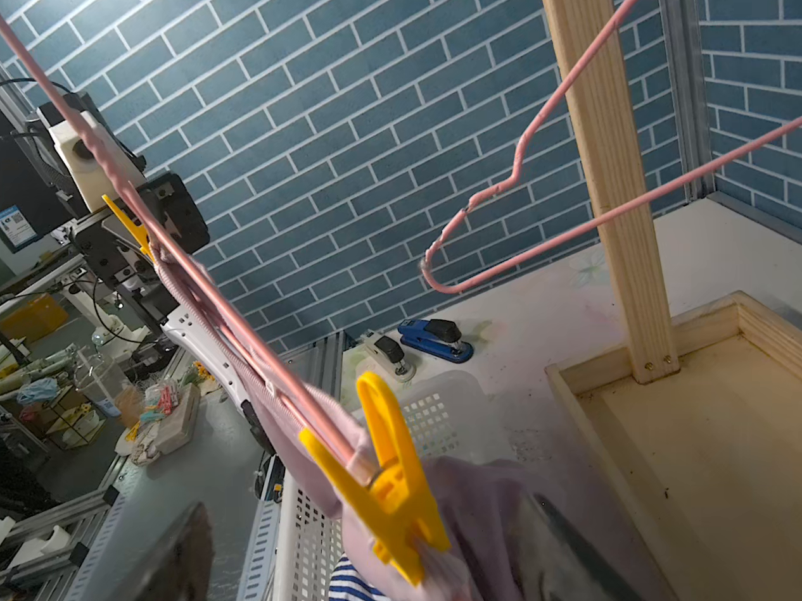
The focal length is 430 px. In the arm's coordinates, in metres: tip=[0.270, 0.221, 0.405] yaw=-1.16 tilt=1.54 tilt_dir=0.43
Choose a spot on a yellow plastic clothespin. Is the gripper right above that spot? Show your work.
Yellow plastic clothespin: at (394, 507)
Going straight down, the gripper lands at: (392, 572)
Offset right in the image: about 0.004 m
Offset up in the image: about 0.009 m
Image right, in the arm's axes = (cos(yaw), sin(yaw)) = (cos(-1.16), sin(-1.16)) = (0.399, -0.917)
Image up, in the arm's axes = (-sin(yaw), cos(yaw)) = (0.917, 0.399)
Move = offset right * image right + offset up * image up = 0.004 * (0.399, -0.917) + 0.009 * (0.917, 0.399) = (0.010, 0.000) m
Target = tip + move = (0.270, 0.221) + (0.010, 0.000) = (0.280, 0.221) m
Length of the move = sqrt(0.010^2 + 0.000^2) = 0.010 m
Lined up (within 0.02 m)? 0.010 < 0.02, so yes
